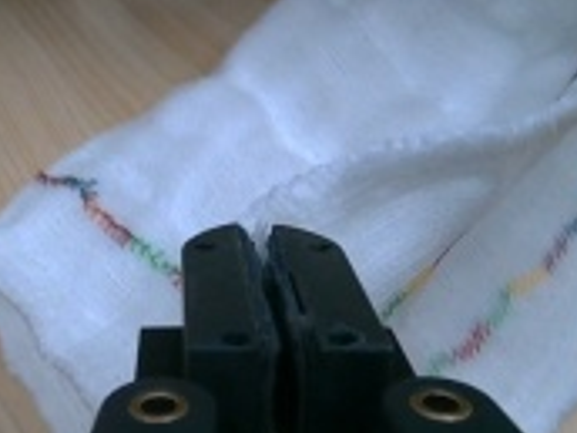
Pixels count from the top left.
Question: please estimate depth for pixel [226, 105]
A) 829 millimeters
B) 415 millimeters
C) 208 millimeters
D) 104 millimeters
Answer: C) 208 millimeters

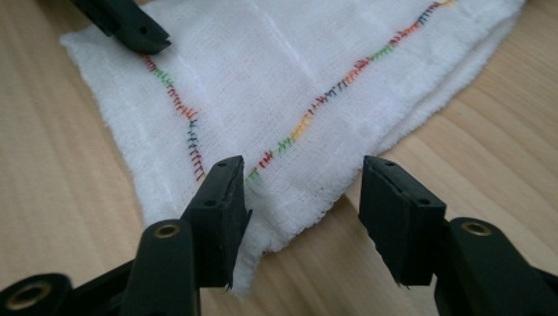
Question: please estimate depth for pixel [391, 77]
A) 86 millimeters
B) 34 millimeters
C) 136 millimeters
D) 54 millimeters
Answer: C) 136 millimeters

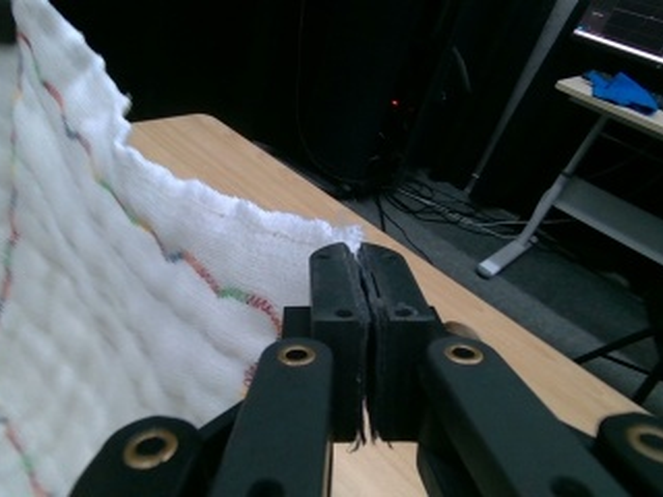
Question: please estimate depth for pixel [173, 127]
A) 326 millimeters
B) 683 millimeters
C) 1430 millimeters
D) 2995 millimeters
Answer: B) 683 millimeters

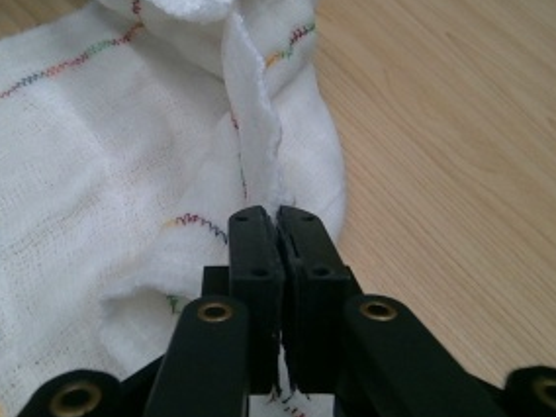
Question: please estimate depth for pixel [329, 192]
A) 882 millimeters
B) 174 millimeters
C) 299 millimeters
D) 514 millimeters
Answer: B) 174 millimeters

